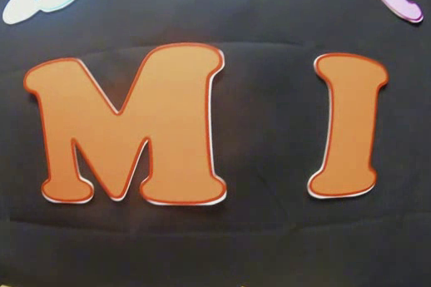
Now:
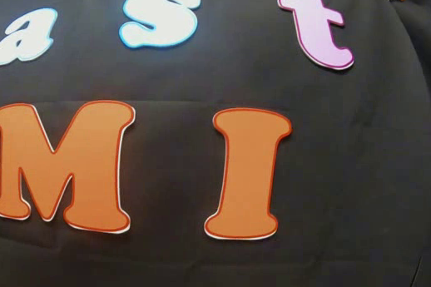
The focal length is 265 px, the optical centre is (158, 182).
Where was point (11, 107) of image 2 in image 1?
[46, 66]
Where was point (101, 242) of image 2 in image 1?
[189, 217]
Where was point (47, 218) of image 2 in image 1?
[117, 196]
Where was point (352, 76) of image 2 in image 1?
[424, 30]
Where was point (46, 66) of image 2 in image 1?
[83, 13]
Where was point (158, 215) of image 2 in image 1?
[259, 178]
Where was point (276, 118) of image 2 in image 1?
[374, 65]
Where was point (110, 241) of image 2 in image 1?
[199, 215]
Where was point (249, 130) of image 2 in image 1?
[352, 76]
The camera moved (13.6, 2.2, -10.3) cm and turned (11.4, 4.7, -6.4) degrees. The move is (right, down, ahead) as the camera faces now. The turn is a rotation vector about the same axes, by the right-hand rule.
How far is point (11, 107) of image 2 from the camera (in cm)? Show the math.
In image 1: (46, 66)
Lens distortion: too large to triangulate
Depth by eye ≈ 55.5 cm
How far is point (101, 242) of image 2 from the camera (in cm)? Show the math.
In image 1: (189, 217)
Lens distortion: too large to triangulate
Depth by eye ≈ 57.6 cm
